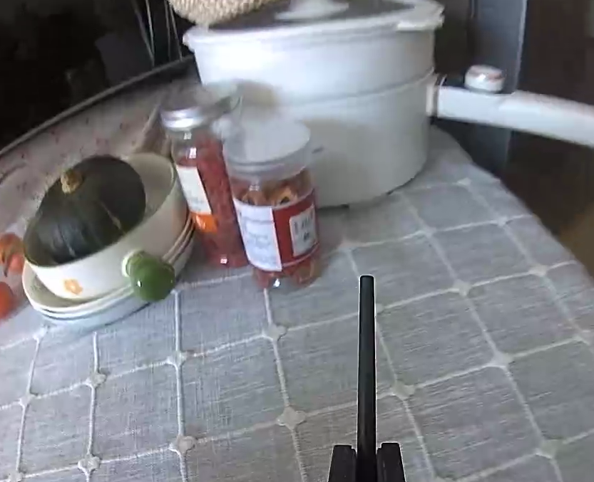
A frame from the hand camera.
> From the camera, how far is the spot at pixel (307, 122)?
345 mm
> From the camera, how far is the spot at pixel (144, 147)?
596 mm
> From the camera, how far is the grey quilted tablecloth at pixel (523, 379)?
247 mm
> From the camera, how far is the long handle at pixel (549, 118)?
339 mm
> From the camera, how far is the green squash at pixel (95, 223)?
318 mm
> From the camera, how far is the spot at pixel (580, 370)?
242 mm
